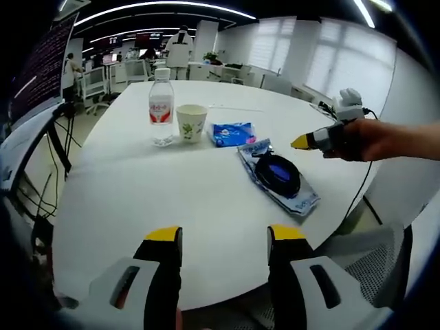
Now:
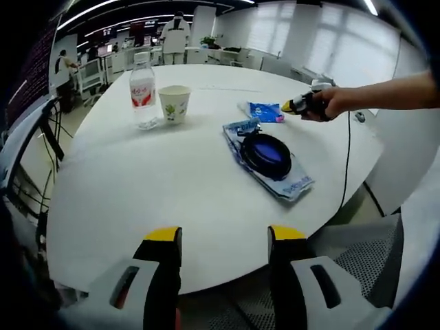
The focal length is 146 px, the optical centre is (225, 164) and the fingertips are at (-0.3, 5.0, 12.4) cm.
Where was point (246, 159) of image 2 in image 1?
[262, 179]
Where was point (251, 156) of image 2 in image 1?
[266, 176]
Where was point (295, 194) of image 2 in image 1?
[306, 210]
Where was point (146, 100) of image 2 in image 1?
[164, 117]
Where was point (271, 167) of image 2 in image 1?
[284, 186]
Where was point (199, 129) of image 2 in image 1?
[214, 149]
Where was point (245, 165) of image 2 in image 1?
[260, 184]
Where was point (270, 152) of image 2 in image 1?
[282, 172]
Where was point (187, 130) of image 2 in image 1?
[203, 150]
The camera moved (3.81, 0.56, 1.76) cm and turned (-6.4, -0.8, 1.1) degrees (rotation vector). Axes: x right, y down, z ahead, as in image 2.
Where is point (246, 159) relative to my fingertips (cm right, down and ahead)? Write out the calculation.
In image 1: (262, 179)
Lens distortion: too large to triangulate
Depth ≈ 26.7 cm
Right of the camera ≈ 4.0 cm
Down from the camera ≈ -1.0 cm
From the fingertips = (right, down, depth) − fingertips = (4.0, -1.0, 26.7) − (-0.3, 5.0, 12.4) = (4.3, -6.0, 14.3) cm
Would closing now pinch that exact spot? no
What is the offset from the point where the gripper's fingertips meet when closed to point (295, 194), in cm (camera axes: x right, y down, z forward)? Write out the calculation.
In image 1: (306, 210)
Lens distortion: too large to triangulate
Depth ≈ 21.5 cm
Right of the camera ≈ 11.5 cm
Down from the camera ≈ 4.9 cm
From the fingertips = (right, down, depth) − fingertips = (11.5, 4.9, 21.5) − (-0.3, 5.0, 12.4) = (11.8, -0.1, 9.1) cm
Would closing now pinch that exact spot? no
